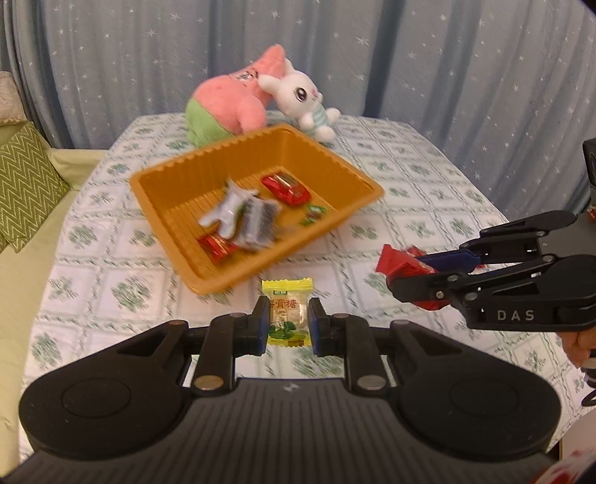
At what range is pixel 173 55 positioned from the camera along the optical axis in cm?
67.3

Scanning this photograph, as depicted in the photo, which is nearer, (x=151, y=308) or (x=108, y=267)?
(x=151, y=308)

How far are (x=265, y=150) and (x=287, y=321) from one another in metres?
0.345

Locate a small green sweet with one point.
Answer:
(315,212)

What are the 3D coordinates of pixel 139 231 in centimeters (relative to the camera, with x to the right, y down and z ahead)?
(-20.6, -0.7, 33.9)

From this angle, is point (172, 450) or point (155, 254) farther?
point (155, 254)

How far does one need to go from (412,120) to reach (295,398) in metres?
0.918

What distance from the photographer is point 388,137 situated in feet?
2.107

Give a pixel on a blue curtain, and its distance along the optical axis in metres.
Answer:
[466, 60], 0.620 metres

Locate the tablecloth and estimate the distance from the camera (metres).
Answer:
[428, 175], 0.527 metres

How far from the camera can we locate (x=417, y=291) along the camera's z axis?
174mm

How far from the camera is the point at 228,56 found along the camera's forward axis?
28.84 inches

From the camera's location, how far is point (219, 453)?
3.8 cm

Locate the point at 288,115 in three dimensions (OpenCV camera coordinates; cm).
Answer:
(-0.5, -23.1, 50.1)

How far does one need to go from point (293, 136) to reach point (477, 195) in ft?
1.364

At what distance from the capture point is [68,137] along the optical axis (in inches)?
35.41

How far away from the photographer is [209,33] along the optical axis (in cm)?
66.2

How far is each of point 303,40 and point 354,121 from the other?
11.40 inches

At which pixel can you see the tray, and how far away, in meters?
[355, 174], 0.371 meters

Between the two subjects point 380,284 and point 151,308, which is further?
point 380,284

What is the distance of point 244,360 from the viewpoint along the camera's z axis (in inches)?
9.60
